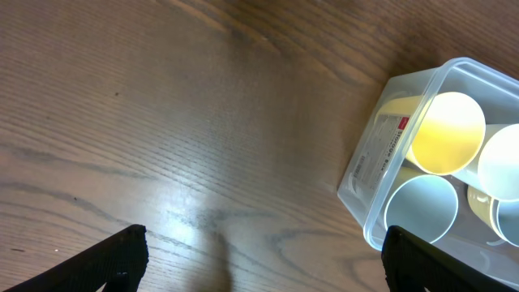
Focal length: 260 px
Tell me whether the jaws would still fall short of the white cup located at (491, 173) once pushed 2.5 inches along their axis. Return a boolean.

true

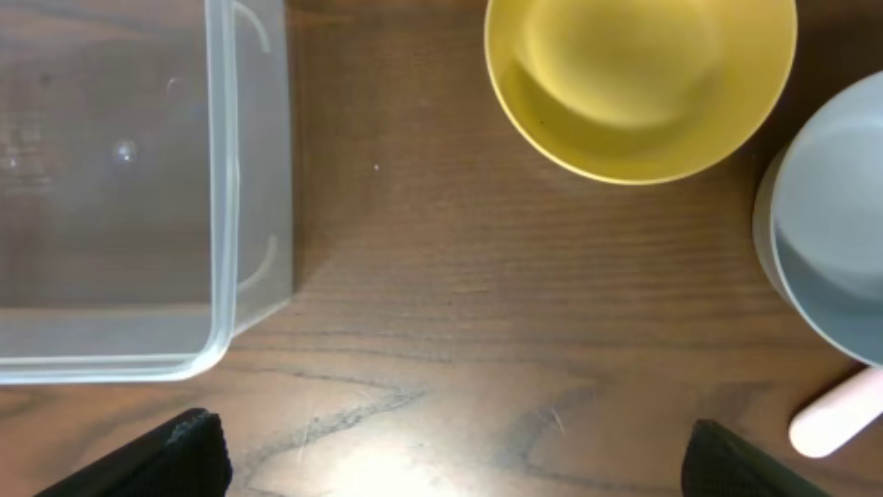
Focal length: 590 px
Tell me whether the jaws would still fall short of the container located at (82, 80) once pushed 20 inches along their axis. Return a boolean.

false

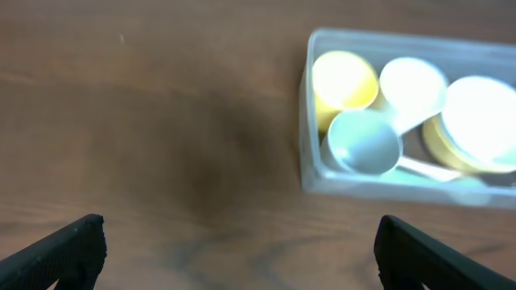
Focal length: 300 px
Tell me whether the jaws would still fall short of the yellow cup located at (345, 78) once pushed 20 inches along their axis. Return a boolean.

false

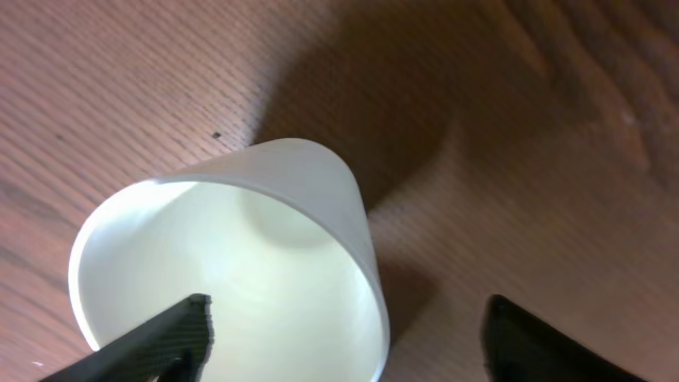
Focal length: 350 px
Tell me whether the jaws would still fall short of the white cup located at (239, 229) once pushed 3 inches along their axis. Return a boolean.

false

